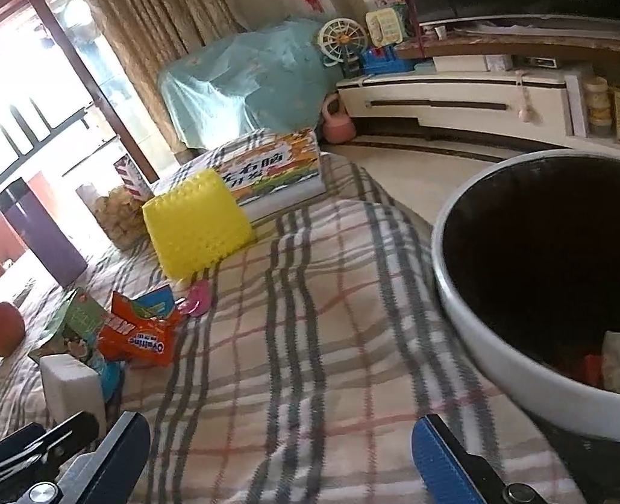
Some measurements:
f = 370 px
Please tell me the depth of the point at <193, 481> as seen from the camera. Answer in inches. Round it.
6 inches
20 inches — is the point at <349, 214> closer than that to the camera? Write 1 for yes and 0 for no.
1
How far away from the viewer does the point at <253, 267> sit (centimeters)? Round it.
28 centimeters
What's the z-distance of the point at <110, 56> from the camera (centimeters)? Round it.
204 centimeters
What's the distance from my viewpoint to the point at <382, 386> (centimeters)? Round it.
16 centimeters
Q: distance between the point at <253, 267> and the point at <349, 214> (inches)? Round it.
3 inches
